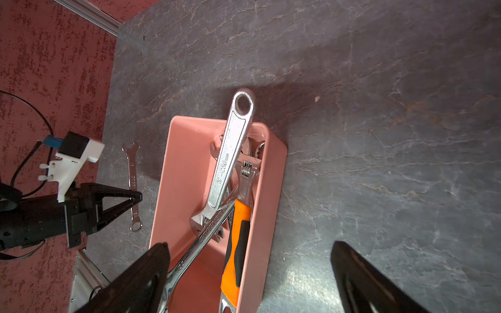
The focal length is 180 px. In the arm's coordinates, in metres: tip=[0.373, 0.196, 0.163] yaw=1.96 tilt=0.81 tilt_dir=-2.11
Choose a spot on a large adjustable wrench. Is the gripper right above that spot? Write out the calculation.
Large adjustable wrench: at (239, 122)
Where the gripper would land: (313, 213)
Gap right in the picture ≈ -0.046 m
Gap up in the picture ≈ 0.093 m
Picture right, in the arm's axes = (cos(yaw), sin(yaw)) = (cos(1.96), sin(1.96)) = (-0.379, 0.925)
Picture up, in the arm's axes = (-sin(yaw), cos(yaw)) = (-0.925, -0.379)
Move = gap right × picture right + gap up × picture up = -0.046 × (-0.379, 0.925) + 0.093 × (-0.925, -0.379) = (-0.069, -0.078) m
Target = tip + move = (0.373, 0.196) + (-0.069, -0.078) = (0.304, 0.118) m
Distance to move = √((-0.069)² + (-0.078)²) = 0.104 m
Lined up (within 0.02 m)? 0.104 ≥ 0.02, so no
